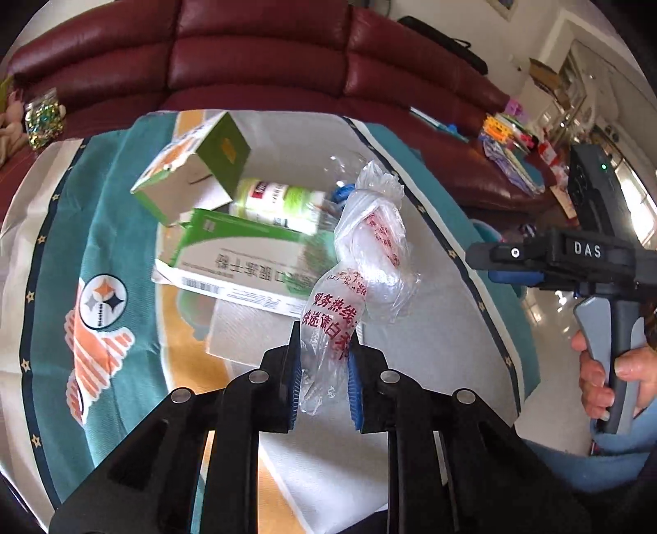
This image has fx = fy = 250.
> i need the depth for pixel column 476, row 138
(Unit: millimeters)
Close to 1253mm.
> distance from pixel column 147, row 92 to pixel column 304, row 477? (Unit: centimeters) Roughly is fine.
Looks like 107cm.
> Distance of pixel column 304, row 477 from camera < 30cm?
yes
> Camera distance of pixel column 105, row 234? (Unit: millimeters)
Approximately 204mm.
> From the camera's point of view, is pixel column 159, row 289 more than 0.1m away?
yes
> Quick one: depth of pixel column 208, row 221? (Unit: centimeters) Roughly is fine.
19cm, roughly.
